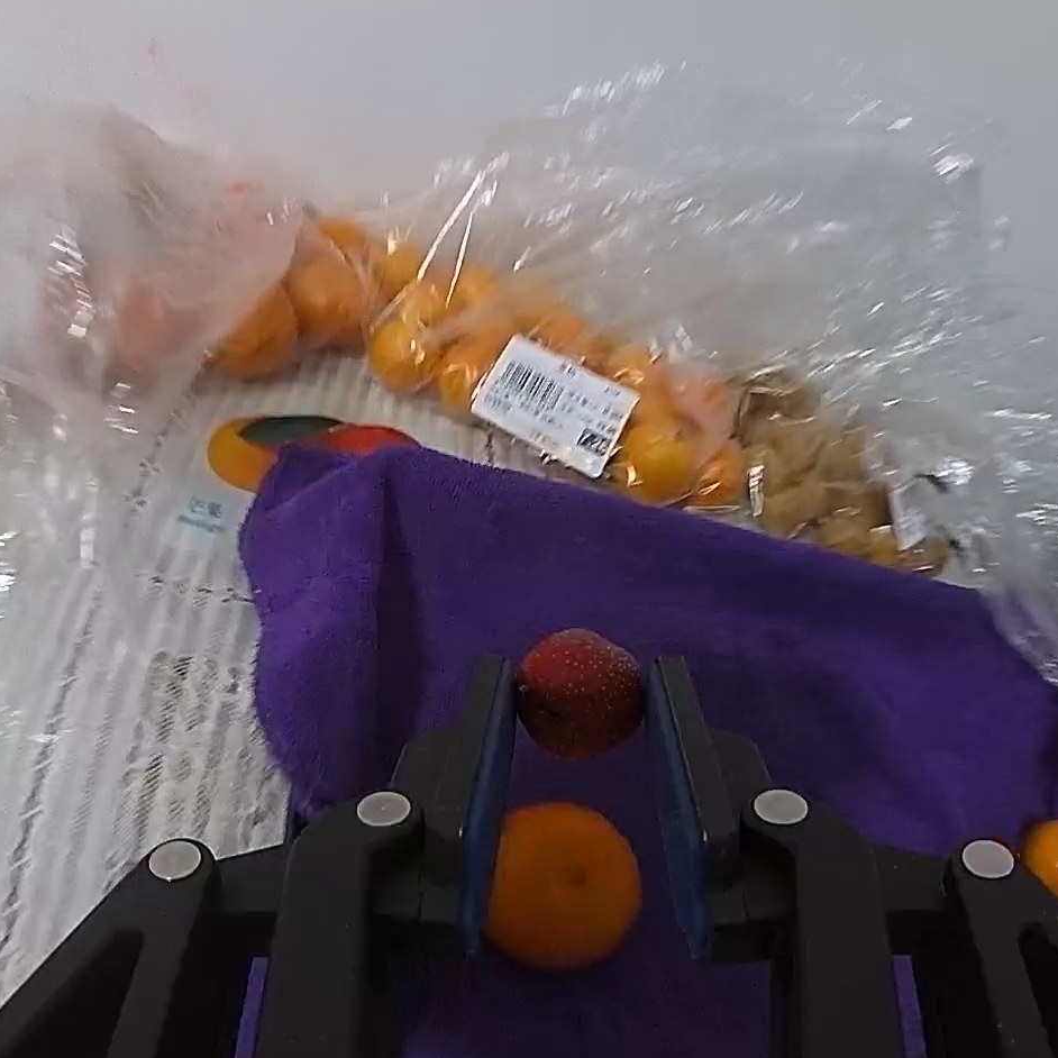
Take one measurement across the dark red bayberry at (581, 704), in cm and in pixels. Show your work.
Actual size: about 2.4 cm
Edge pixels: (581, 629), (581, 757)
Size in pixels = 757 - 629 = 128 px
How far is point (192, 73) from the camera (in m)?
0.255
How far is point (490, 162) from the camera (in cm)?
26.3
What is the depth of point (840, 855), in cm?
6.8
